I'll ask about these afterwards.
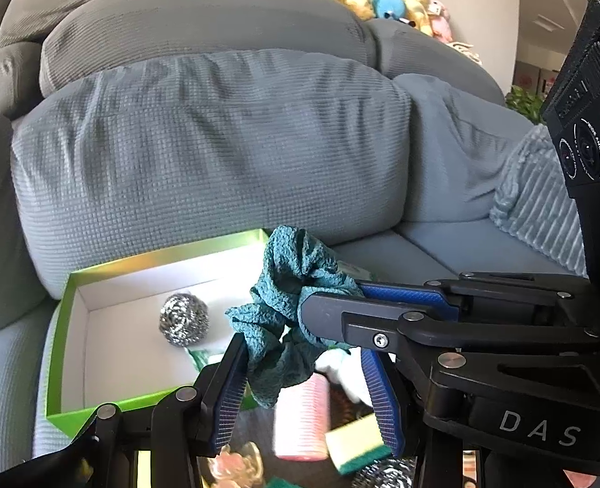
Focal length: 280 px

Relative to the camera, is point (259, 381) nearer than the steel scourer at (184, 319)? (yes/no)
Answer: yes
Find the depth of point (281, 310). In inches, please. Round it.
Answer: about 4 inches
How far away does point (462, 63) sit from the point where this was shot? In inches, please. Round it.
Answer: about 26 inches
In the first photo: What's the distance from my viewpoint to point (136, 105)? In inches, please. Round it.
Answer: about 11 inches
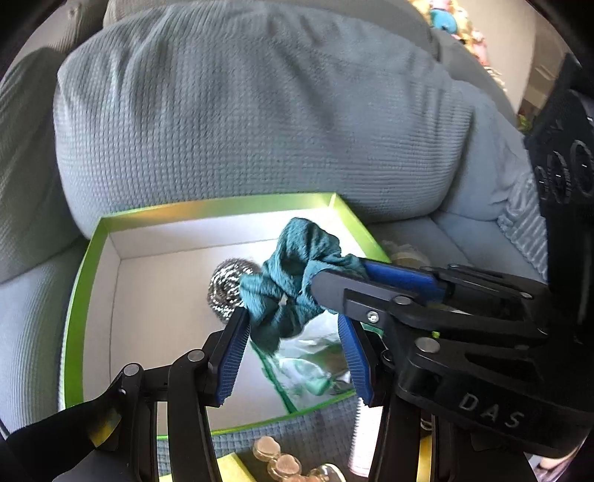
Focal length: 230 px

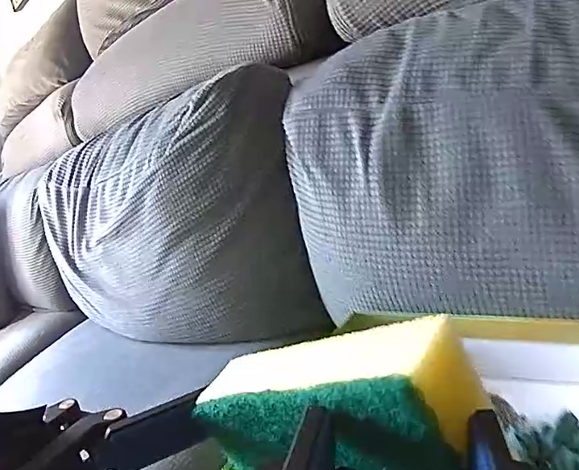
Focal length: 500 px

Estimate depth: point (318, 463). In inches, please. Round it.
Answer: about 4 inches
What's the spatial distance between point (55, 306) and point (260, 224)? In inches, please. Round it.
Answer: about 31 inches
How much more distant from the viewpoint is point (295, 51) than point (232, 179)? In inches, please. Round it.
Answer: about 3 inches
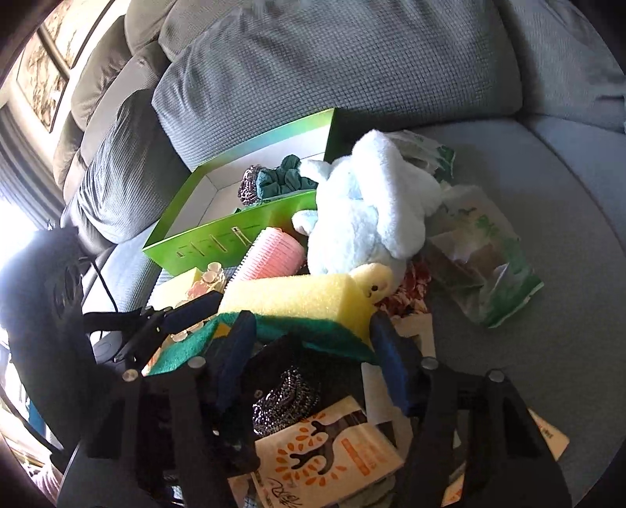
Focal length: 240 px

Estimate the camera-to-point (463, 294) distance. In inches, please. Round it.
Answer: about 5 inches
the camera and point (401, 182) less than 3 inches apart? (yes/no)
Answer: no
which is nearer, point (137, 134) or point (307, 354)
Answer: point (307, 354)
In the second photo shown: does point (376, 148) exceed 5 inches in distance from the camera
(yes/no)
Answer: yes
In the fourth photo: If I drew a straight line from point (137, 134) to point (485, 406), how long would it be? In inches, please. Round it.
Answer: about 26 inches
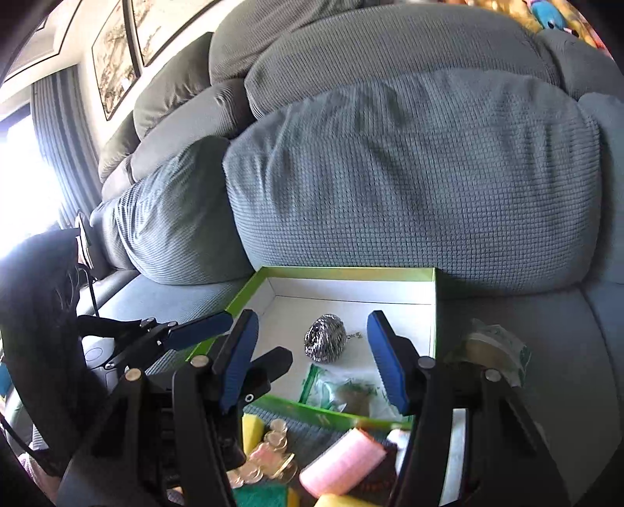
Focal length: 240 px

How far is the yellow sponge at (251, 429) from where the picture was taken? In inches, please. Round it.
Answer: about 8 inches
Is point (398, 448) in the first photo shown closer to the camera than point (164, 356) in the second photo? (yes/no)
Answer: yes
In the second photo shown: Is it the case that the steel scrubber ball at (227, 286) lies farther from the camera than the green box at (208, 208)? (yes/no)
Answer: no
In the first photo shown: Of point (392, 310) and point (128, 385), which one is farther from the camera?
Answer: point (128, 385)
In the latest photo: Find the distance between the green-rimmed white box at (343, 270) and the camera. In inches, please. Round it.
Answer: about 13 inches
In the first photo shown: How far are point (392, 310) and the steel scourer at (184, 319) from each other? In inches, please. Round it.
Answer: about 9 inches
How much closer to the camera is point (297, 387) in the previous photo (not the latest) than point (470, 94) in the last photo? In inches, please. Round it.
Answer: 4 inches
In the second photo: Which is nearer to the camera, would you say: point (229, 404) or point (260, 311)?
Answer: point (260, 311)
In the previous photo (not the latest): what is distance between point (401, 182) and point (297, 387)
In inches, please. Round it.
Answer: about 5 inches
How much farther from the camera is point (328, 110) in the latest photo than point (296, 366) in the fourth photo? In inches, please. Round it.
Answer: 7 inches
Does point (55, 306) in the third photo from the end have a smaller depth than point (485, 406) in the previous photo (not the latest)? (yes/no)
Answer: no
